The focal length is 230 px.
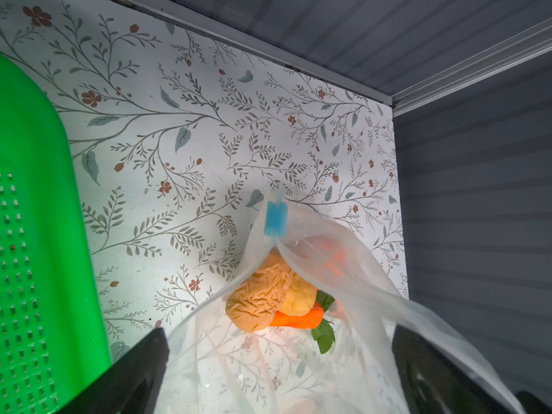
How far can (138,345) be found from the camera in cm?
8.0

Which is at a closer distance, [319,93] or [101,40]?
[101,40]

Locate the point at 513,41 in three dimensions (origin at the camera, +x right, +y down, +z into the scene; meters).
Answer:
(0.428, -0.278, 0.409)

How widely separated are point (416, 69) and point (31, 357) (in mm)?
703

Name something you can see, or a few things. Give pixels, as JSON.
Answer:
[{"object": "clear zip-top bag", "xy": [343, 258]}]

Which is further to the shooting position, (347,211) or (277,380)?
(347,211)

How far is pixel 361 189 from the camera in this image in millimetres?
465

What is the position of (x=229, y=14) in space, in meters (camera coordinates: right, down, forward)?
(-0.067, -0.261, 0.338)

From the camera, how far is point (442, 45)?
420mm

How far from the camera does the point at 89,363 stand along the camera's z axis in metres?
0.152

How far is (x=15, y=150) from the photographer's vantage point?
8.10 inches

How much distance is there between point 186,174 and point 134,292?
0.133 meters

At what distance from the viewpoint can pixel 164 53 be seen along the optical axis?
0.927 ft

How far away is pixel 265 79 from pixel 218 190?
181 mm

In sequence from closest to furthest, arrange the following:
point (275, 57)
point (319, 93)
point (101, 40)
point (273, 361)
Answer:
point (101, 40)
point (273, 361)
point (275, 57)
point (319, 93)

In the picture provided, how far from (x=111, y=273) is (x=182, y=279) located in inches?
2.72

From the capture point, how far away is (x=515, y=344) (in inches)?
16.84

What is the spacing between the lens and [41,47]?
0.223 m
